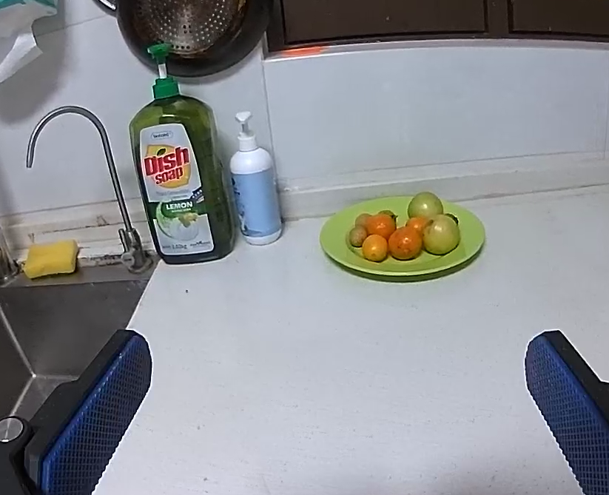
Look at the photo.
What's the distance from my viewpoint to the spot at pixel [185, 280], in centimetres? 58.5 centimetres
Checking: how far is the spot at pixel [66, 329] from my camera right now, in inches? 26.5 inches
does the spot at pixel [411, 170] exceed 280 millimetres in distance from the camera Yes
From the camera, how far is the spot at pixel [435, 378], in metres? 0.384 metres
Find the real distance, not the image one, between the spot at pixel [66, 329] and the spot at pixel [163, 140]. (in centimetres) 37.2 centimetres
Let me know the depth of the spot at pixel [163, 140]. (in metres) 0.537 metres
